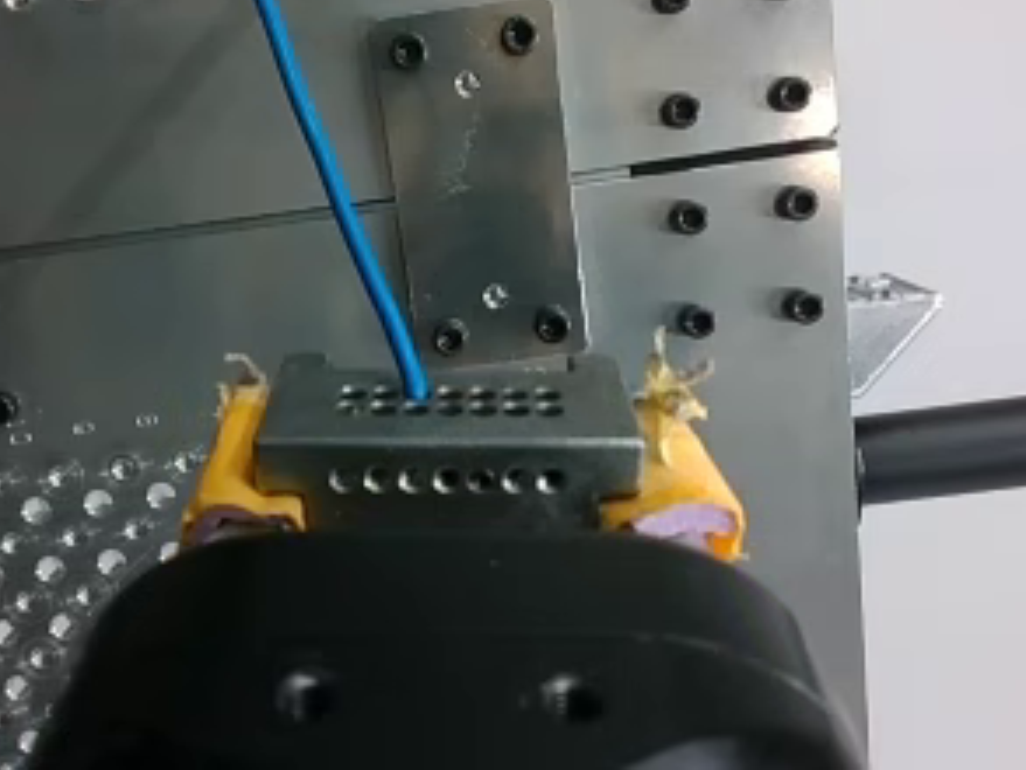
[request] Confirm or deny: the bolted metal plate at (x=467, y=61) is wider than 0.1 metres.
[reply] no
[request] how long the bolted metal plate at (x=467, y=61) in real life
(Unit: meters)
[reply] 0.098 metres
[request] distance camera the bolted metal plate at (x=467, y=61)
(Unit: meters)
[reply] 0.292 metres
